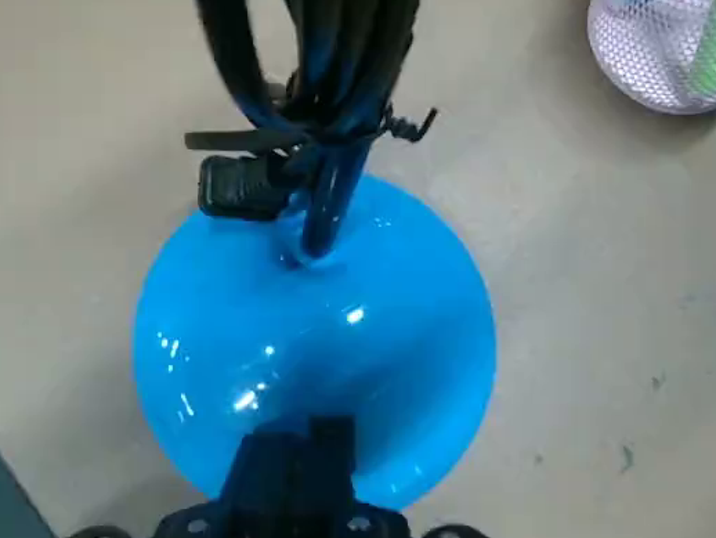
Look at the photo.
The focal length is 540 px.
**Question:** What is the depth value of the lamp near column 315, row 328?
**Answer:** From where the picture was taken, the lamp near column 315, row 328 is about 0.204 meters away.

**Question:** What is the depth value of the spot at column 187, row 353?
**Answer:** From where the picture was taken, the spot at column 187, row 353 is about 0.194 meters away.

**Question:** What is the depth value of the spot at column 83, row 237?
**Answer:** From where the picture was taken, the spot at column 83, row 237 is about 0.207 meters away.

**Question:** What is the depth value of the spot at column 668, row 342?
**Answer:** From where the picture was taken, the spot at column 668, row 342 is about 0.231 meters away.

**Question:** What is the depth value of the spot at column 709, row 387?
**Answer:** From where the picture was taken, the spot at column 709, row 387 is about 0.229 meters away.

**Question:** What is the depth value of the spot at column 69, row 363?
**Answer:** From where the picture was taken, the spot at column 69, row 363 is about 0.196 meters away.

